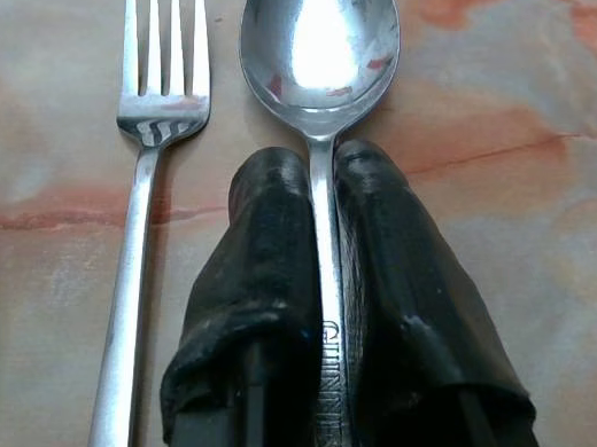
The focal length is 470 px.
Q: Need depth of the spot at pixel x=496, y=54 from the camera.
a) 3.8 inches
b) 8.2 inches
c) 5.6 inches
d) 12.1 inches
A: c
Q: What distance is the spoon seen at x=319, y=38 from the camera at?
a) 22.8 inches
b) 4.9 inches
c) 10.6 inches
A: b
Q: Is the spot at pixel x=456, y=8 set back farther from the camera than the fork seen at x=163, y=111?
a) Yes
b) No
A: a
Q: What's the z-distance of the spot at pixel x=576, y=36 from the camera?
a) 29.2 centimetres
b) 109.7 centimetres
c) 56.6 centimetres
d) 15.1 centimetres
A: d
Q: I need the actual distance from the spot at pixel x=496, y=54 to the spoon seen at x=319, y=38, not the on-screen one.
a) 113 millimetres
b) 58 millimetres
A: b
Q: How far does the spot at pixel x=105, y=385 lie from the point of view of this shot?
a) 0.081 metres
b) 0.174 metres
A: a
